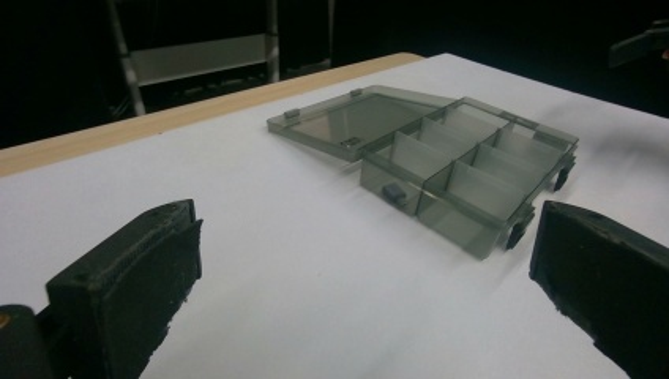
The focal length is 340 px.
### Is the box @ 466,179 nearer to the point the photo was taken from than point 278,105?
Yes

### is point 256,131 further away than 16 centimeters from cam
Yes

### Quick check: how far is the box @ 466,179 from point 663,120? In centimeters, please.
45.0

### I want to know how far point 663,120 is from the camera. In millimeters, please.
507

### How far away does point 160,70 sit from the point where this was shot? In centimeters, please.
161.8

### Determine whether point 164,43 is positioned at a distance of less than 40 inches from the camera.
No

